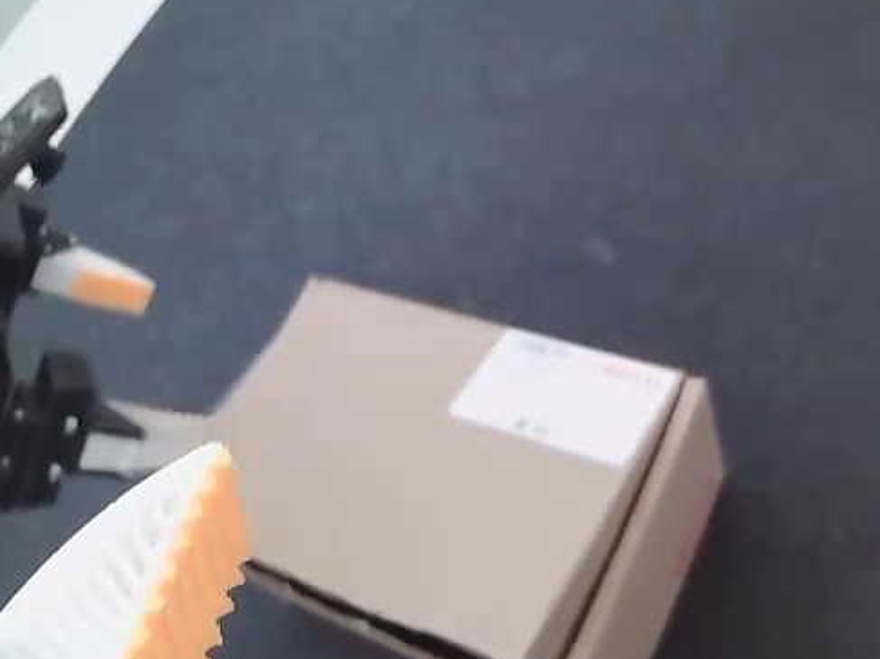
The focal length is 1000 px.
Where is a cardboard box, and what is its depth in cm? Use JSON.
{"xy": [479, 493], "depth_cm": 34.0}
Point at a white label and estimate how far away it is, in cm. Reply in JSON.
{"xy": [588, 403], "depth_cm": 35.1}
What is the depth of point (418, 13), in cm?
65.3
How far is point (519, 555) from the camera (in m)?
0.322
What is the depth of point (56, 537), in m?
0.489
